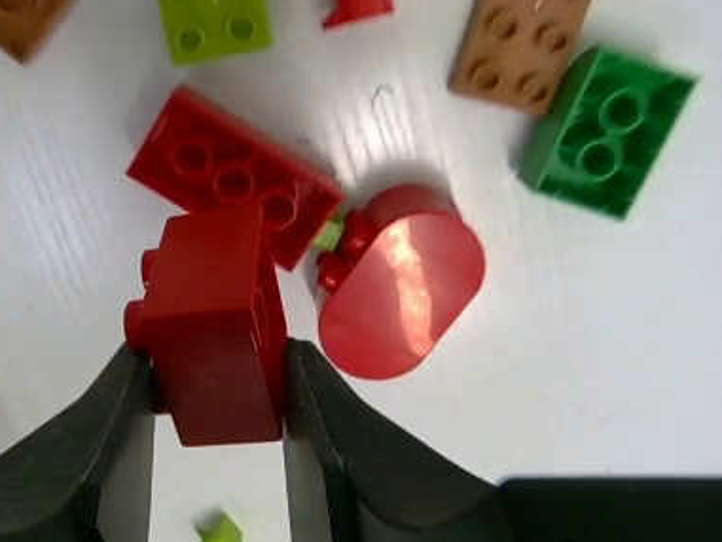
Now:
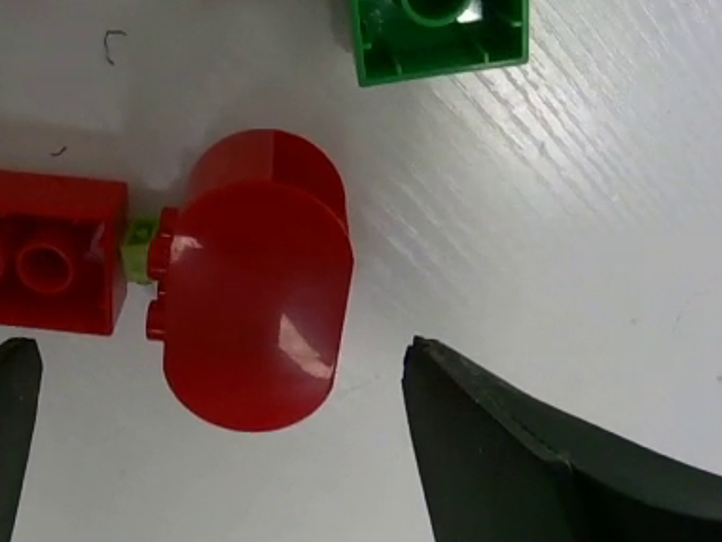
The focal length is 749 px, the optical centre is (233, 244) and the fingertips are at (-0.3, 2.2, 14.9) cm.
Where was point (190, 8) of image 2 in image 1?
[442, 98]
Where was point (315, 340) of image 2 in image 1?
[427, 329]
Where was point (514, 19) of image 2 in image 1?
[627, 196]
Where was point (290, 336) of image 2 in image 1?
[415, 320]
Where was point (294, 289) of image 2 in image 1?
[435, 291]
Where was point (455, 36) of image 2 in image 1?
[589, 190]
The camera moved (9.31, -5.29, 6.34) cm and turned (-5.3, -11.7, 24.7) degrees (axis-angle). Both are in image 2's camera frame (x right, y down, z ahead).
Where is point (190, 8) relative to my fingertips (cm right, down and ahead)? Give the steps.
Same point in image 1: (442, 98)
Lens distortion: small
Corrected for the turn = (442, 98) rotated by (5.3, 11.7, -24.7) degrees = (516, -104)
Parallax in x = 516 - 190 = 326 px
Pixels from centre = 516 - 233 = 283 px
Depth = (focal length * move right - pixels from centre * move ahead) / parallax = (749 * 9.31 - 283 * 6.34) / 326 = (6973.19 - 1794.22) / 326 = 5178.97 / 326 = 15.9 cm
Right of the camera = (x - centre x) * depth / focal length = (190 - 233) * 15.9 / 749 = -0.9 cm
Down from the camera = (y - centre y) * depth / focal length = (8 - 244) * 15.9 / 749 = -5.0 cm
Offset = (right, down, depth) - fingertips = (-0.9, -5.0, 15.9) - (-0.3, 2.2, 14.9) = (-0.6, -7.2, 1.0) cm
Would the fingertips close on that exact spot? no
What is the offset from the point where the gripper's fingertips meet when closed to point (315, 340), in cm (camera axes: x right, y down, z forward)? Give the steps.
Same point in image 1: (427, 329)
Lens distortion: small
Corrected for the turn = (427, 329) rotated by (5.3, 11.7, -24.7) degrees = (601, 135)
Parallax in x = 601 - 315 = 286 px
Pixels from centre = 601 - 233 = 368 px
Depth = (focal length * move right - pixels from centre * move ahead) / parallax = (749 * 9.31 - 368 * 6.34) / 286 = (6973.19 - 2333.12) / 286 = 4640.07 / 286 = 16.2 cm
Right of the camera = (x - centre x) * depth / focal length = (315 - 233) * 16.2 / 749 = 1.8 cm
Down from the camera = (y - centre y) * depth / focal length = (340 - 244) * 16.2 / 749 = 2.1 cm
Offset = (right, down, depth) - fingertips = (1.8, 2.1, 16.2) - (-0.3, 2.2, 14.9) = (2.1, -0.1, 1.3) cm
Would the fingertips close on that exact spot? maybe
